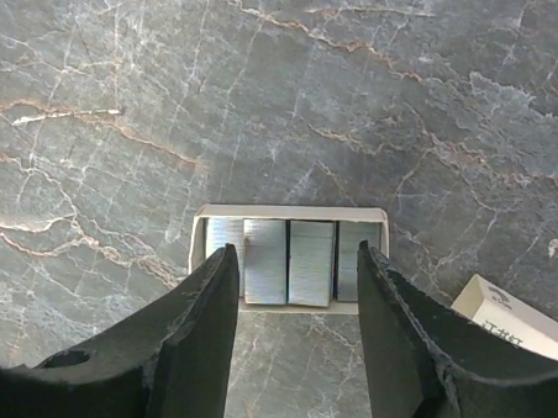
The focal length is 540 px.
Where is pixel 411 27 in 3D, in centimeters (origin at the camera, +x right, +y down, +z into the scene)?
(3.8, -5.2, 15.1)

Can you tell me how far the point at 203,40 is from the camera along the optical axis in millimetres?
156

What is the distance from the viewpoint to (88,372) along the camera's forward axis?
2.54 inches

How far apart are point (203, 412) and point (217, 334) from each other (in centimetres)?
1.8

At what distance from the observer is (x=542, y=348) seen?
0.507 feet

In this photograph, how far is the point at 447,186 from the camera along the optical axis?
0.528 ft

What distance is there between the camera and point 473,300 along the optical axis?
159 millimetres

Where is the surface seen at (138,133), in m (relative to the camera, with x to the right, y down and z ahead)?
(-0.042, -0.023, 0.164)

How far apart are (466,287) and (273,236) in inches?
2.54

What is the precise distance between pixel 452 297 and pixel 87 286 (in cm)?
11.8

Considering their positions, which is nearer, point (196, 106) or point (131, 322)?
point (131, 322)

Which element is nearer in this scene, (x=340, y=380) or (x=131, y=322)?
(x=131, y=322)

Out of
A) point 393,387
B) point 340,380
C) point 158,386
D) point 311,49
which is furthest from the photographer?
point 340,380

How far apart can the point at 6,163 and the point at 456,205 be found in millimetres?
140

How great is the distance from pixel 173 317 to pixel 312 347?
0.091 metres

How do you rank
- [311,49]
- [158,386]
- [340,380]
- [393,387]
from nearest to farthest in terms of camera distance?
[158,386], [393,387], [311,49], [340,380]

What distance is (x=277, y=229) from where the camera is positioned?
156 mm

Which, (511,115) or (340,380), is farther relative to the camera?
(340,380)

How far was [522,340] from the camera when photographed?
0.154 metres

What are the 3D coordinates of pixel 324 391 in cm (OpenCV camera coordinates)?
(1.5, 6.1, 18.0)

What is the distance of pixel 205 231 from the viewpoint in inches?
6.51

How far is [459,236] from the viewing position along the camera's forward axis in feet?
0.539

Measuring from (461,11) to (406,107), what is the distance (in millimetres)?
31
